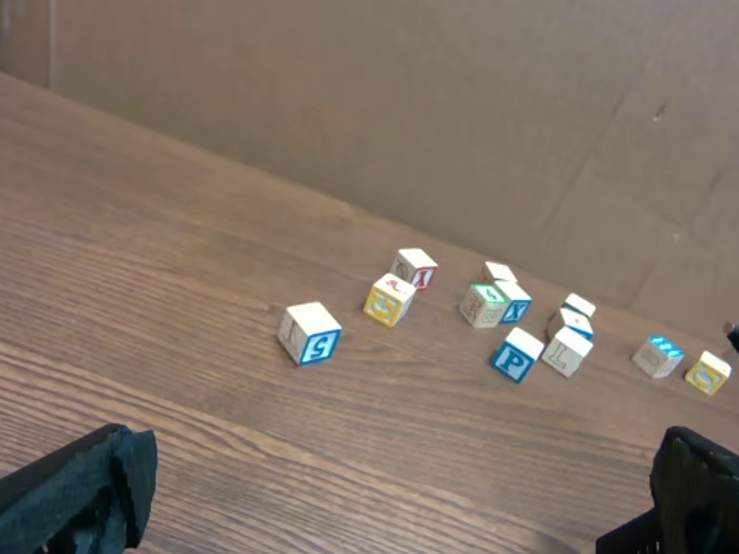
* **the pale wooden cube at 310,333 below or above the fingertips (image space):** above
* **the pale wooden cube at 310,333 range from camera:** 340 millimeters
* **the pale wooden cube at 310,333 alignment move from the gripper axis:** 50 millimeters to the left; 111 millimeters down
